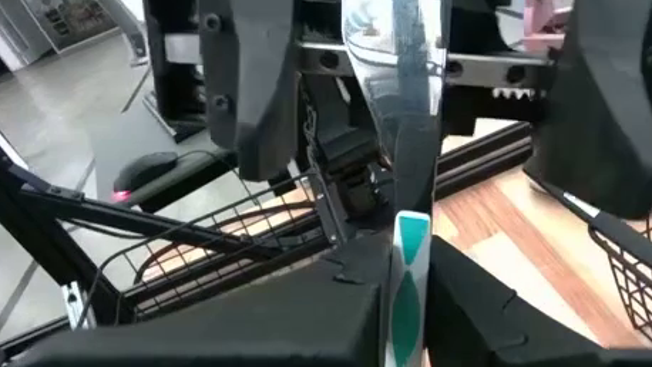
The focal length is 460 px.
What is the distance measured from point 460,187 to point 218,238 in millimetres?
334

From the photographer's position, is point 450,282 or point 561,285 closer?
point 450,282

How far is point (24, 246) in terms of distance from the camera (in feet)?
1.832

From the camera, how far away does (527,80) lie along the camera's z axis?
0.484 feet

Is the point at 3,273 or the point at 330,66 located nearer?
the point at 330,66

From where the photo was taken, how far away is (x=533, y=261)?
1.613ft

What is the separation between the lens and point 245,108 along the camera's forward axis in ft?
0.335

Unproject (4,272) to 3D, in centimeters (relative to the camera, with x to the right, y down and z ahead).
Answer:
(-199.3, 55.3, 303.4)

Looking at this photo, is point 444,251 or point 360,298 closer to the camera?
point 360,298

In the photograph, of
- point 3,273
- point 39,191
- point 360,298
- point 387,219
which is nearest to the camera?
point 360,298

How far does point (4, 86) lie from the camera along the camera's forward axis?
17.910ft

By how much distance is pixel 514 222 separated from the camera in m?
0.547

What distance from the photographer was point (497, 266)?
50.3cm

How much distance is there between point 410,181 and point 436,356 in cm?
3.3

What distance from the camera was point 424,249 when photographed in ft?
0.285

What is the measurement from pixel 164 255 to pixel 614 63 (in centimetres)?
72.8

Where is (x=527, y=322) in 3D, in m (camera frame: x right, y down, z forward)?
(0.029, 0.020, 0.064)

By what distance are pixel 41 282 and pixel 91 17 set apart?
3385 mm

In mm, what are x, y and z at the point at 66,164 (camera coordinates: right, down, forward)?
(-2160, -163, 4019)

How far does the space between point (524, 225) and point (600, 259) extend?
0.314ft

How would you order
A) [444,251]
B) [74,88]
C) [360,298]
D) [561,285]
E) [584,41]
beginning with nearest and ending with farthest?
1. [360,298]
2. [444,251]
3. [584,41]
4. [561,285]
5. [74,88]

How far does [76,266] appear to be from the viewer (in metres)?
0.592

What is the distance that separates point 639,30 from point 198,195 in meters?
0.858
